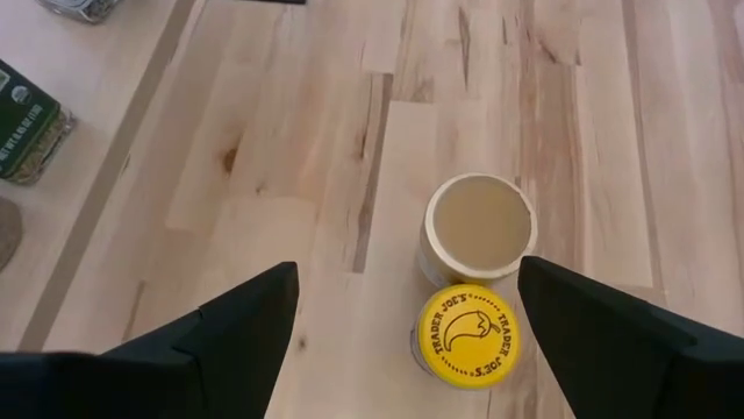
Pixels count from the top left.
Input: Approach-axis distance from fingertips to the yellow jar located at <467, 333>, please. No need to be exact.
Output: Roughly 52 mm.
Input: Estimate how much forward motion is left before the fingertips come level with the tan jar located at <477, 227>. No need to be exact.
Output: 86 mm from the fingertips.
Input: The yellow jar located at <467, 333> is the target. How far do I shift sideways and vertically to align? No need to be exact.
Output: Go 34 mm right and 59 mm down.
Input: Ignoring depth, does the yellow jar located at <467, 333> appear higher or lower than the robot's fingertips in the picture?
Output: The yellow jar located at <467, 333> is lower in the picture.
